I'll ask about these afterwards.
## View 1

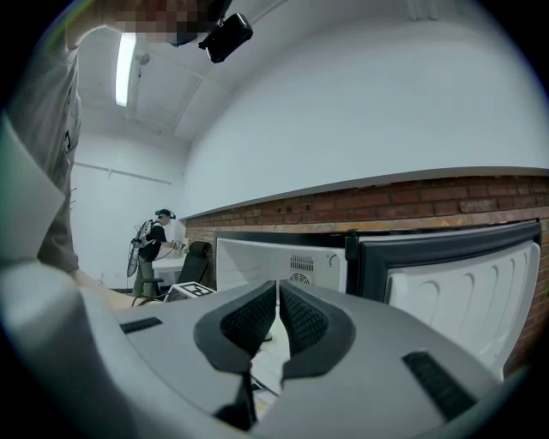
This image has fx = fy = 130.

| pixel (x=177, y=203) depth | 222 centimetres. |
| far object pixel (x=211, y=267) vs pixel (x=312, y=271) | Pixel (x=211, y=267). |
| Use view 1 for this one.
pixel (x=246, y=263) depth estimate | 45 centimetres. |
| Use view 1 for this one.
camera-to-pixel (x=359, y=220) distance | 49 centimetres. |
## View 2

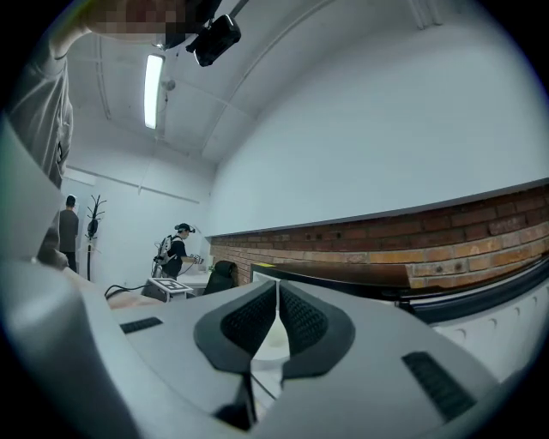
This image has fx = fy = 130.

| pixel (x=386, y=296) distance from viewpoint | 13 centimetres. |
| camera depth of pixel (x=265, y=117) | 133 centimetres. |
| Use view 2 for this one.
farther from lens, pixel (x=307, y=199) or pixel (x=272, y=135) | Pixel (x=272, y=135). |
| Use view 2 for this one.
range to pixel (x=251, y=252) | 122 centimetres. |
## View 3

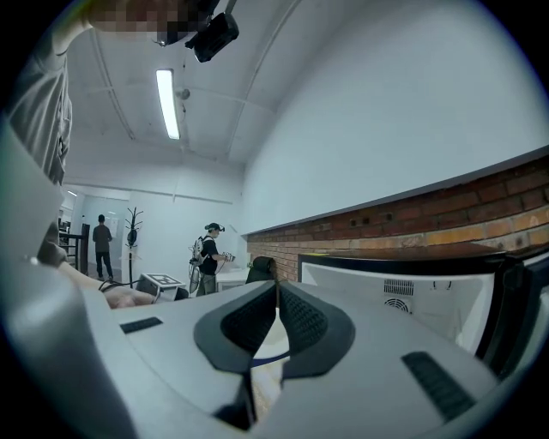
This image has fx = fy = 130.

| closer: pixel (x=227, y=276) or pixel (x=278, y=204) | Pixel (x=278, y=204). |
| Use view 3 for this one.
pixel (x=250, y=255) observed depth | 229 centimetres. |
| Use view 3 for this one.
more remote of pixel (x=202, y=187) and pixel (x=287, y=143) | Pixel (x=202, y=187). |
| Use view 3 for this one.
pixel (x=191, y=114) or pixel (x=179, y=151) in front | Pixel (x=191, y=114). |
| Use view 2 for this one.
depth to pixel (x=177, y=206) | 222 centimetres. |
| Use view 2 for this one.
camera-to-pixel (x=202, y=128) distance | 184 centimetres. |
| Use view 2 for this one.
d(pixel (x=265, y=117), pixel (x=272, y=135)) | 52 centimetres. |
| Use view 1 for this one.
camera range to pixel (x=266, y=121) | 75 centimetres. |
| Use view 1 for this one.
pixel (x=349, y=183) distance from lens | 45 centimetres. |
